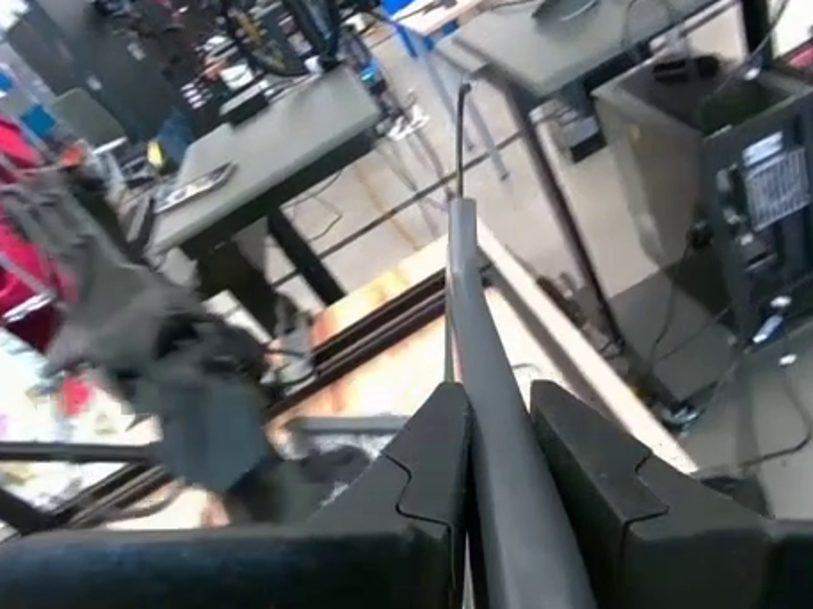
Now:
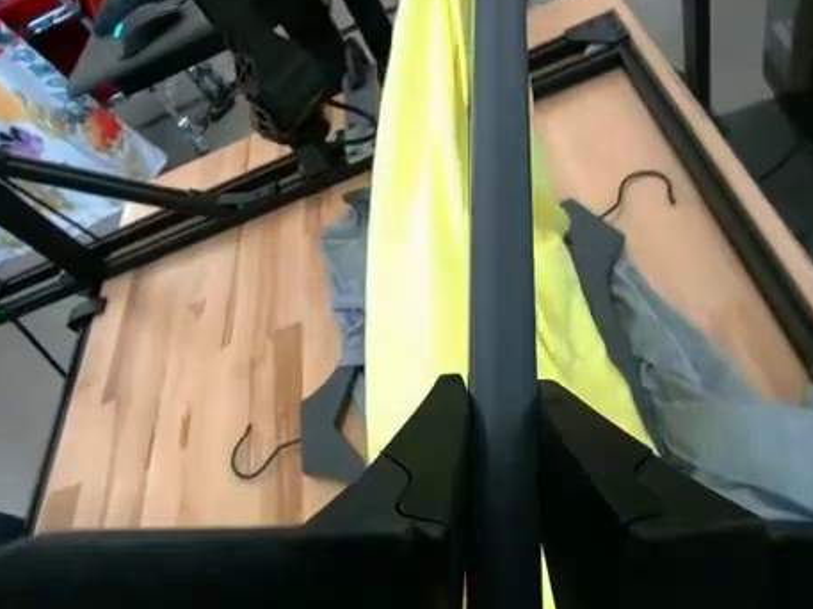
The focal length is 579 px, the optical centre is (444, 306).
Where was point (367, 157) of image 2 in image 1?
[304, 387]
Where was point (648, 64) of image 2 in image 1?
[509, 281]
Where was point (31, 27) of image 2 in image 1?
[8, 316]
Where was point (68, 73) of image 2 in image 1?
[43, 350]
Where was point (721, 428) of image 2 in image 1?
hidden
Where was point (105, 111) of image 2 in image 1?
[75, 378]
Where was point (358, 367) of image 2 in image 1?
hidden
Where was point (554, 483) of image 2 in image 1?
on the gripper
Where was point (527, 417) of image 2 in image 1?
on the gripper
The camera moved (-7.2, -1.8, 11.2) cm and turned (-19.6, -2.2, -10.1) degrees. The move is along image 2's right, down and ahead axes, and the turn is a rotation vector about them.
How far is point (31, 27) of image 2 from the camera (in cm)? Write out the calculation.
Same point in image 1: (8, 316)
Lens distortion: small
With the camera's turn undone = (8, 316) rotated by (19.6, 2.2, 10.1) degrees = (33, 33)
Parallax in y = 33 - 27 = 6 px, too small to triangulate
Depth by eye: about 190.9 cm
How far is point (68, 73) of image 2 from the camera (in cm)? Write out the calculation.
Same point in image 1: (43, 350)
Lens distortion: small
With the camera's turn undone = (43, 350) rotated by (19.6, 2.2, 10.1) degrees = (71, 78)
Parallax in y = 78 - 73 = 5 px, too small to triangulate
Depth by eye: about 205.8 cm
